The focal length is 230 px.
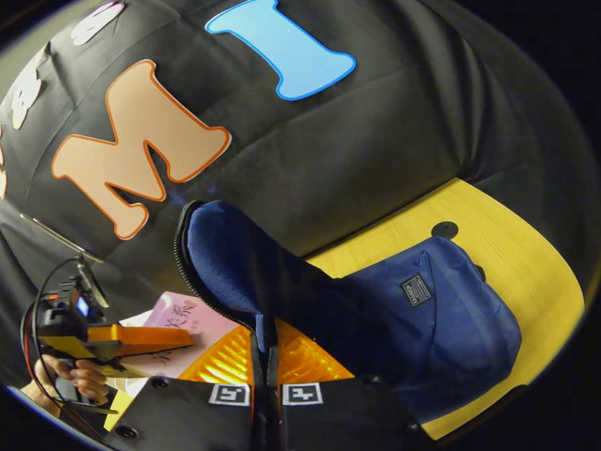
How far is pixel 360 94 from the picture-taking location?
0.972ft

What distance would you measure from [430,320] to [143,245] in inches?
21.16

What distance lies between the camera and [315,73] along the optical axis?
27.3 cm

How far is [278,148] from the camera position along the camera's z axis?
338 millimetres

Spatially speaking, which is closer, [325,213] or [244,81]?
[244,81]

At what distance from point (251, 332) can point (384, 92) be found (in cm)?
40.2

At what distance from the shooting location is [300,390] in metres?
0.06

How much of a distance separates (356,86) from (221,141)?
9.47 inches

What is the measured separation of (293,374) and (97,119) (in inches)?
19.74

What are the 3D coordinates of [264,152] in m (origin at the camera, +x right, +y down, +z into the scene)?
(-0.055, -0.133, 0.338)

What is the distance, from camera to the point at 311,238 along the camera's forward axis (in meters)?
0.44

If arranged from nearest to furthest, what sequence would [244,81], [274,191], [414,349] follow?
[414,349]
[244,81]
[274,191]

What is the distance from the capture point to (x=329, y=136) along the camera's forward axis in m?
0.33

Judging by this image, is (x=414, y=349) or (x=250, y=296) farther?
(x=414, y=349)

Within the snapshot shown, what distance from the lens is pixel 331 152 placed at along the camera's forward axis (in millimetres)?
350

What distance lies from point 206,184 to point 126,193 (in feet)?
0.55

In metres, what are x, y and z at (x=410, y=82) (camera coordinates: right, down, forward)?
(0.205, -0.276, 0.282)

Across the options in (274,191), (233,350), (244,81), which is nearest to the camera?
(233,350)

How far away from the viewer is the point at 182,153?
0.31 m

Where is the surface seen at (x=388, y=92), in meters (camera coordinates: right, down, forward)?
(0.157, -0.248, 0.294)

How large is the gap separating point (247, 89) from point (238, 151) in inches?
4.60

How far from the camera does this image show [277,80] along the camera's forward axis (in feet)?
0.90

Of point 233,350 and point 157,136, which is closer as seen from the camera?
point 233,350
